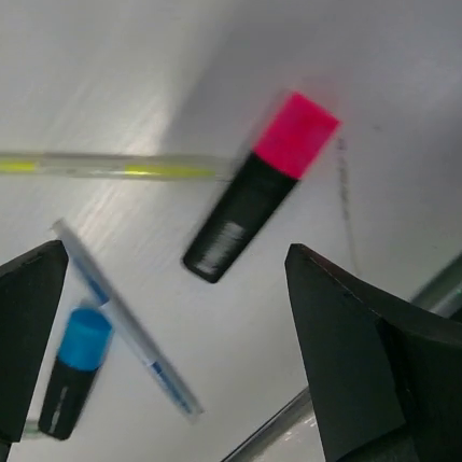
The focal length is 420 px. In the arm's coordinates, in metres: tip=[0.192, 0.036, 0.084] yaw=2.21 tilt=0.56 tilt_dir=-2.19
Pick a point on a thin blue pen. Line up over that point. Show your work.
Thin blue pen: pixel (127, 322)
Going straight down, the gripper lands at: (207, 189)
Error right in the picture ~ -0.045 m
Error up in the picture ~ -0.085 m
Picture right, in the arm's axes = (cos(yaw), sin(yaw)) = (cos(2.21), sin(2.21)) = (-0.597, 0.803)
Picture up, in the arm's axes = (-sin(yaw), cos(yaw)) = (-0.803, -0.597)
Move = error right * picture right + error up * picture up = -0.045 * (-0.597, 0.803) + (-0.085) * (-0.803, -0.597) = (0.095, 0.015) m
Goal = tip + move = (0.192, 0.036) + (0.095, 0.015) = (0.287, 0.051) m
Length of the move = sqrt(0.095**2 + 0.015**2) = 0.096 m
Lined up to begin with (within 0.02 m)? 0.096 >= 0.02, so no
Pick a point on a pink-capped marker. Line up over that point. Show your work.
Pink-capped marker: pixel (263, 184)
Going straight down, the gripper lands at: (207, 189)
Error right in the picture ~ 0.029 m
Error up in the picture ~ 0.009 m
Picture right, in the arm's axes = (cos(yaw), sin(yaw)) = (cos(2.21), sin(2.21)) = (-0.597, 0.803)
Picture up, in the arm's axes = (-sin(yaw), cos(yaw)) = (-0.803, -0.597)
Move = error right * picture right + error up * picture up = 0.029 * (-0.597, 0.803) + 0.009 * (-0.803, -0.597) = (-0.025, 0.018) m
Goal = tip + move = (0.192, 0.036) + (-0.025, 0.018) = (0.167, 0.054) m
Length of the move = sqrt((-0.025)**2 + 0.018**2) = 0.031 m
Lined up to begin with (within 0.02 m)? 0.031 >= 0.02, so no
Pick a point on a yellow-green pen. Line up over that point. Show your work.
Yellow-green pen: pixel (94, 166)
Going straight down, the gripper lands at: (207, 189)
Error right in the picture ~ -0.059 m
Error up in the picture ~ 0.011 m
Picture right, in the arm's axes = (cos(yaw), sin(yaw)) = (cos(2.21), sin(2.21)) = (-0.597, 0.803)
Picture up, in the arm's axes = (-sin(yaw), cos(yaw)) = (-0.803, -0.597)
Move = error right * picture right + error up * picture up = -0.059 * (-0.597, 0.803) + 0.011 * (-0.803, -0.597) = (0.026, -0.054) m
Goal = tip + move = (0.192, 0.036) + (0.026, -0.054) = (0.218, -0.018) m
Length of the move = sqrt(0.026**2 + (-0.054)**2) = 0.060 m
Lined up to begin with (within 0.02 m)? 0.060 >= 0.02, so no
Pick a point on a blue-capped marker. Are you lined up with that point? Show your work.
Blue-capped marker: pixel (73, 369)
Going straight down, the gripper lands at: (207, 189)
Error right in the picture ~ -0.076 m
Error up in the picture ~ -0.113 m
Picture right, in the arm's axes = (cos(yaw), sin(yaw)) = (cos(2.21), sin(2.21)) = (-0.597, 0.803)
Picture up, in the arm's axes = (-sin(yaw), cos(yaw)) = (-0.803, -0.597)
Move = error right * picture right + error up * picture up = -0.076 * (-0.597, 0.803) + (-0.113) * (-0.803, -0.597) = (0.136, 0.006) m
Goal = tip + move = (0.192, 0.036) + (0.136, 0.006) = (0.328, 0.042) m
Length of the move = sqrt(0.136**2 + 0.006**2) = 0.136 m
Lined up (within 0.02 m)? 0.136 >= 0.02, so no
